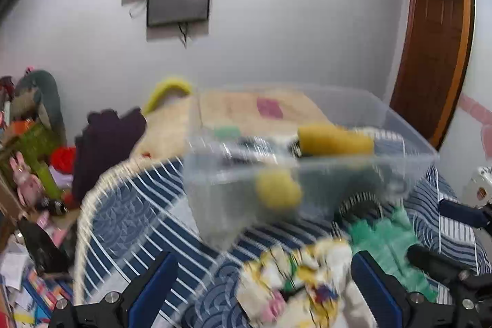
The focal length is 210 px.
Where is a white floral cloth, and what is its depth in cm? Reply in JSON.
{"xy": [309, 300], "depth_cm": 10.9}
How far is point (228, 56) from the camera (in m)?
1.224
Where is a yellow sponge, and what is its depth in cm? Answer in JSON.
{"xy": [333, 140], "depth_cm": 17.9}
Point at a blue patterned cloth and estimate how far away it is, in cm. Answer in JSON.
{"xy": [134, 219], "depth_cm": 18.2}
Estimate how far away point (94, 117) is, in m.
0.545
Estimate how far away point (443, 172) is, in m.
1.013
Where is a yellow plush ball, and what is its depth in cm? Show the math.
Location: (276, 189)
Edges: (257, 195), (298, 184)
Size in pixels = sqrt((298 - 257)^2 + (195 - 184)^2) = 42 px
True size: about 3.1 cm
Distance from the camera = focal length * true size / size in pixels = 210 * 3.1 / 42 = 15.5 cm
